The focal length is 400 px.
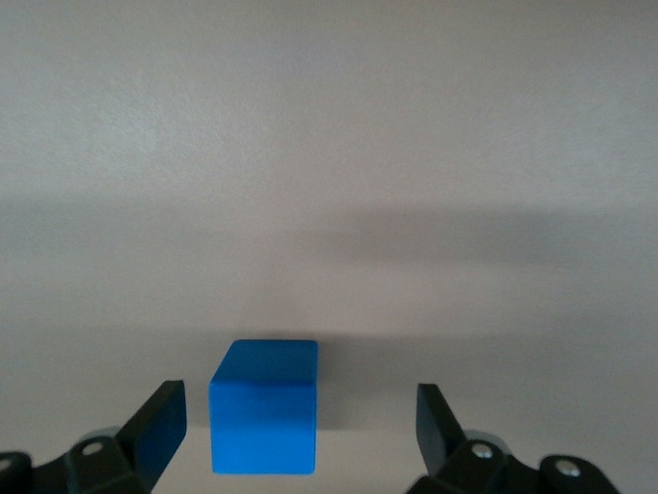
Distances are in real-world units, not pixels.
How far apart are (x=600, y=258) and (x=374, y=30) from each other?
0.172 meters

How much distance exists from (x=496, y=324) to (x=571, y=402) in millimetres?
67

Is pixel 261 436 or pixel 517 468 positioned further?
pixel 261 436

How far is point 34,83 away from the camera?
206 millimetres

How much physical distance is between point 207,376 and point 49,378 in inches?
3.71

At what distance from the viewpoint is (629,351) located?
8.84 inches

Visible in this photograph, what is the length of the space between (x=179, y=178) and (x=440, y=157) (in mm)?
139

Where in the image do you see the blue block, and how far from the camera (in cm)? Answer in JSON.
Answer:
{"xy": [265, 404], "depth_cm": 17.7}

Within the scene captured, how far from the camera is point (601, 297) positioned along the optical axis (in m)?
0.220

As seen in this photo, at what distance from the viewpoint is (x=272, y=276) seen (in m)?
0.220

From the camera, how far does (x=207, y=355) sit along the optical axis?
0.229 metres

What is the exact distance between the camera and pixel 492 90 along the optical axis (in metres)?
0.203

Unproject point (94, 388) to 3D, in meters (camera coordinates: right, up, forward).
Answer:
(-0.141, -0.083, 0.234)

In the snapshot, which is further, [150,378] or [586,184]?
[150,378]

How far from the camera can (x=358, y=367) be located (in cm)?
22.9

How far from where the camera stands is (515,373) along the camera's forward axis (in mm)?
228

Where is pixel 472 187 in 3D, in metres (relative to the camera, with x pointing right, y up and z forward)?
(0.075, 0.032, 0.211)
